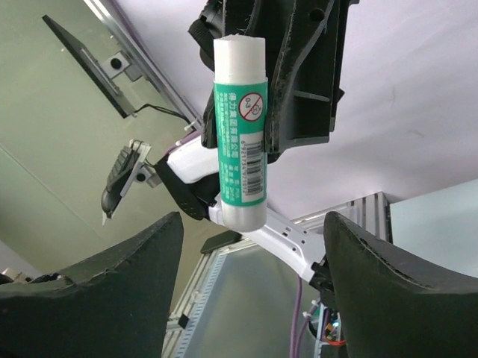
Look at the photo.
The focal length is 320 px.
Q1. What lateral offset do the fingertips have to make up to be aligned with the green label seen at (238, 100)? Roughly is fine. Tell me briefly.
A1. Roughly 4 mm to the left.

Q2. Measured only along the gripper's pointing direction, how far away from the fingertips is the green label seen at (238, 100)? Roughly is fine. Tell me briefly.
A2. 7 mm in the pointing direction.

